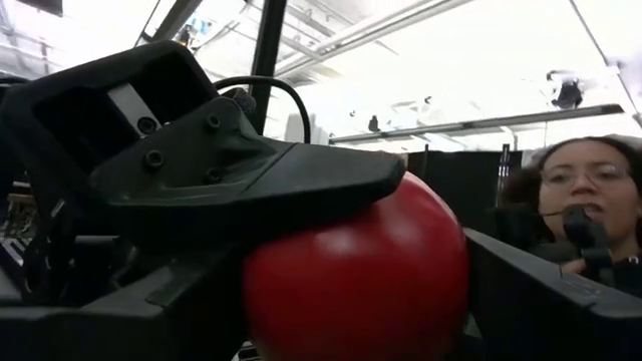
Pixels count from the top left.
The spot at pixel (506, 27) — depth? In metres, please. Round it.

2.4

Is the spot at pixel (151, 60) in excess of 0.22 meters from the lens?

Nope

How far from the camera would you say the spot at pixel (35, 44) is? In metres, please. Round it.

3.3

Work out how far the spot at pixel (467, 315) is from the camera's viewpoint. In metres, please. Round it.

0.1

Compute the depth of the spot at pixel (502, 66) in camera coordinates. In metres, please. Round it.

2.9

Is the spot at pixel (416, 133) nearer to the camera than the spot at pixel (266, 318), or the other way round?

spot at pixel (266, 318)

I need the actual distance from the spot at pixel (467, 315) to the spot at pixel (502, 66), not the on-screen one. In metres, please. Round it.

3.4

